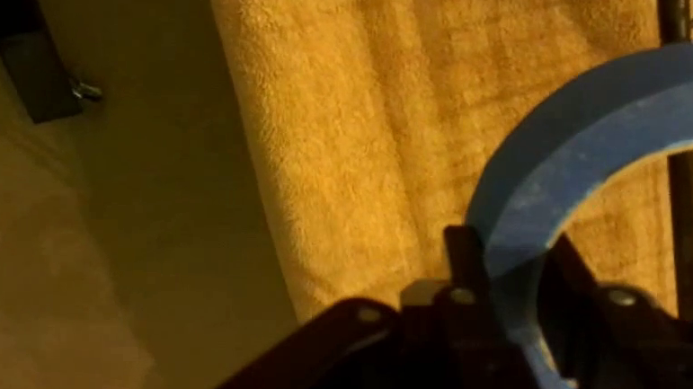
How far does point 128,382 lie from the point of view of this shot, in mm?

It's 1390 mm away.

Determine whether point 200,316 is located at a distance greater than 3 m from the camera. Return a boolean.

false

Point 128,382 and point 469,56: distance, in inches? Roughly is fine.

They're about 47 in apart.

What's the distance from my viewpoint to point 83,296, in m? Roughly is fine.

It's roughly 1.30 m from the lens.

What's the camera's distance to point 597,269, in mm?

509 mm from the camera.

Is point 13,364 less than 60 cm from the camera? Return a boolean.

false

